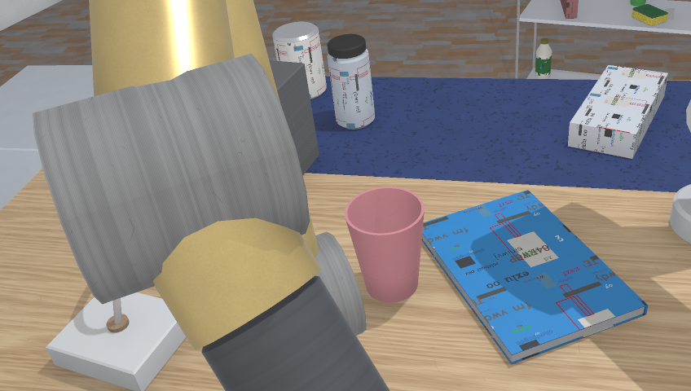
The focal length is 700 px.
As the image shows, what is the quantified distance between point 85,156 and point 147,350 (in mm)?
464

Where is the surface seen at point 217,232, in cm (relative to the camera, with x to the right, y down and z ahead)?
(-5.2, 1.5, 28.1)

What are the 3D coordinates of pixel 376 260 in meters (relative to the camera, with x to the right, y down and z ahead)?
(0.032, 0.065, 0.703)

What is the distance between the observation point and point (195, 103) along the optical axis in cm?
28.1

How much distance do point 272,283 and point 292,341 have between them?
2.5cm

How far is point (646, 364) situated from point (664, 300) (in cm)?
9.0

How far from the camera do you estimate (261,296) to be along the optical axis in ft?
0.92

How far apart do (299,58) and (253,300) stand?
858 mm

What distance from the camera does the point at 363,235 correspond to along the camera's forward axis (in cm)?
68.5

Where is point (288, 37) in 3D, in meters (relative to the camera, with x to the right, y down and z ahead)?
(-0.089, -0.248, 1.088)

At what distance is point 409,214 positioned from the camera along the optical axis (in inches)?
29.17

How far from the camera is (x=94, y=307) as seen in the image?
0.75 meters

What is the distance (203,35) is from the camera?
0.32m

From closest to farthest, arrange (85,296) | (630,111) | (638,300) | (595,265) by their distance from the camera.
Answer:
(638,300) → (595,265) → (85,296) → (630,111)

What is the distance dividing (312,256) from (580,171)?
2.190ft

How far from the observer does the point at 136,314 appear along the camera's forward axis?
0.73 m

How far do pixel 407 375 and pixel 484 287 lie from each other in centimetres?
13.1

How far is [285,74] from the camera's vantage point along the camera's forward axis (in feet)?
2.93

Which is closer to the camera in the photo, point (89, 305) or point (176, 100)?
point (176, 100)

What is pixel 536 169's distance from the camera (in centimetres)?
91.3

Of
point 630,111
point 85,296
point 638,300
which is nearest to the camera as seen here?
point 638,300

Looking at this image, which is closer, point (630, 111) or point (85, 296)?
point (85, 296)

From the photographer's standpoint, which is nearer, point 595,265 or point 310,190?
point 595,265
